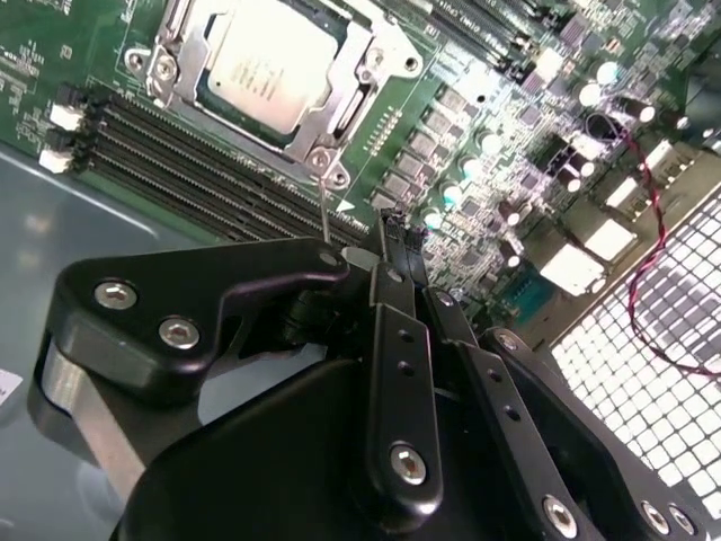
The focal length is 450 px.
the spot at (702, 54) z-depth (cm) ... 17.3
distance between the motherboard at (473, 69) and the spot at (27, 189) (cm) ... 19.4
the motherboard at (473, 69) camera range (cm) ... 17.7
the spot at (293, 257) range from camera (cm) ... 10.7
the spot at (293, 257) → the spot at (542, 505) length (cm) ... 7.0
the spot at (593, 273) distance from lens (cm) ... 18.8
depth at the spot at (27, 189) (cm) ... 19.0
distance the spot at (190, 469) to the spot at (702, 54) (cm) ... 22.3
